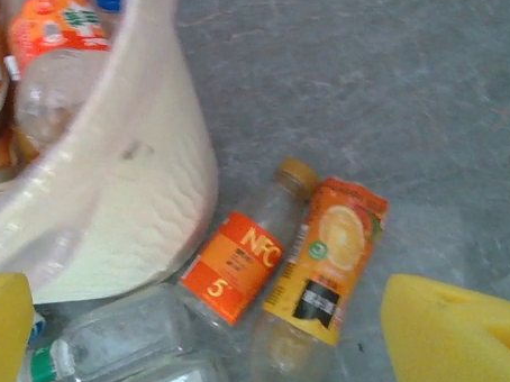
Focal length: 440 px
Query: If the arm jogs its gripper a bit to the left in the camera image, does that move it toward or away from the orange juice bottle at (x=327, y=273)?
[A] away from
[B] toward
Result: A
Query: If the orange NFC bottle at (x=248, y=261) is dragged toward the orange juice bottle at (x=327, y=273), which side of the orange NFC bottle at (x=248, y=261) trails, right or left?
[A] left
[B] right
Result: A
